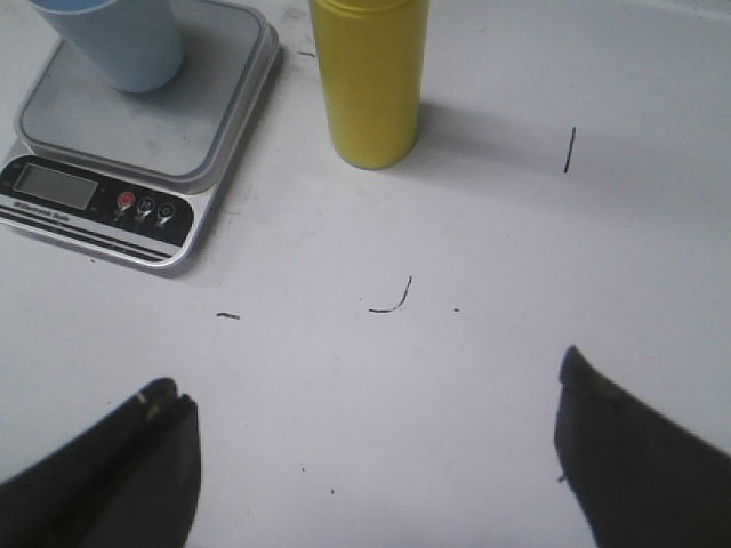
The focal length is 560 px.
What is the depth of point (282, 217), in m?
0.389
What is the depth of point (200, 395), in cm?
34.8
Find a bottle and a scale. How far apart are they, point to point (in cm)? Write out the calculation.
Bottle: pixel (369, 40), depth ≈ 28.0 cm
Scale: pixel (112, 174), depth ≈ 38.2 cm
Gap in the image plane ≈ 17.9 cm
Depth gap = 38.2 - 28.0 = 10.2 cm
Total distance = √(gap in the image plane² + depth gap²) = √(17.9² + 10.2²) = 20.6 cm
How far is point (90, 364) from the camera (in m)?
0.356
